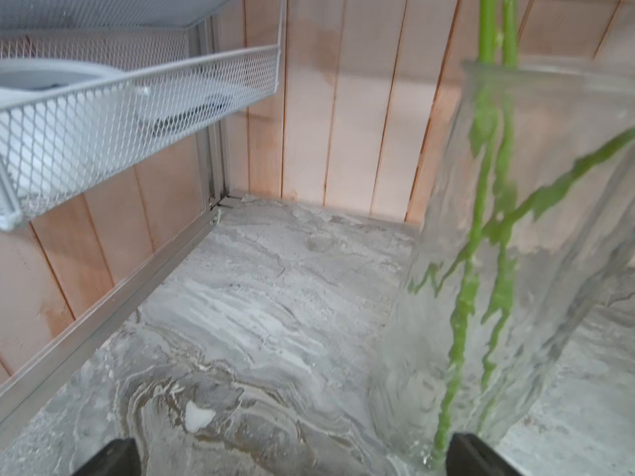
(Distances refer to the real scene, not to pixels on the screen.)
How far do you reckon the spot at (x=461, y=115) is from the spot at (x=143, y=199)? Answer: About 14.3 in.
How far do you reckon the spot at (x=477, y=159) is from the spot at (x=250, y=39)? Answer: About 15.8 in.
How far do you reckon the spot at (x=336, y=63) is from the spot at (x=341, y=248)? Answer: About 8.5 in.
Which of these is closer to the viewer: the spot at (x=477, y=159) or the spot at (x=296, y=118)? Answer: The closer one is the spot at (x=477, y=159).
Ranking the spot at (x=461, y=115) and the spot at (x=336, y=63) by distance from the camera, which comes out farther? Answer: The spot at (x=336, y=63), by depth.
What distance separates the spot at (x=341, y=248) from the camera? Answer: I'd estimate 14.8 in.
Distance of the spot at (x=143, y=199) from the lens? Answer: Its depth is about 15.0 in.
